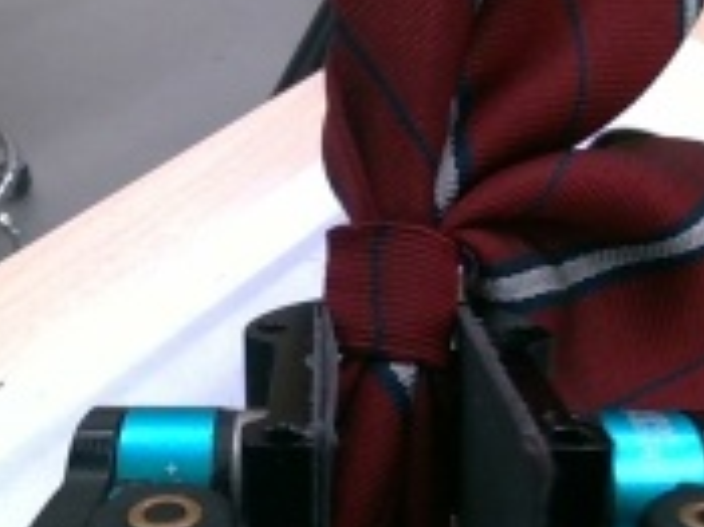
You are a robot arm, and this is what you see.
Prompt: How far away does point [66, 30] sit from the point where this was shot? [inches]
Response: Approx. 69.2 inches

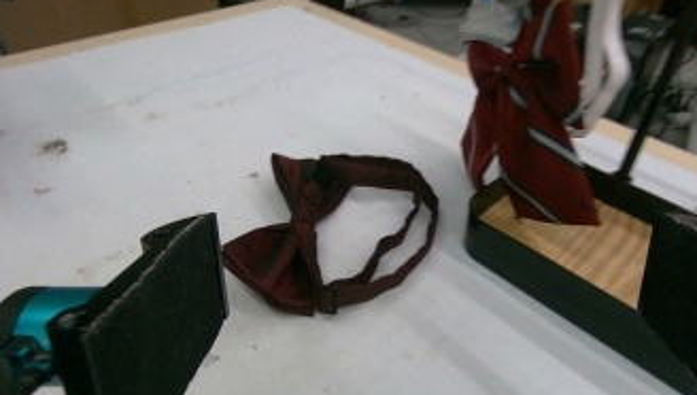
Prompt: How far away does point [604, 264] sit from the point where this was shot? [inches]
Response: Approx. 9.8 inches

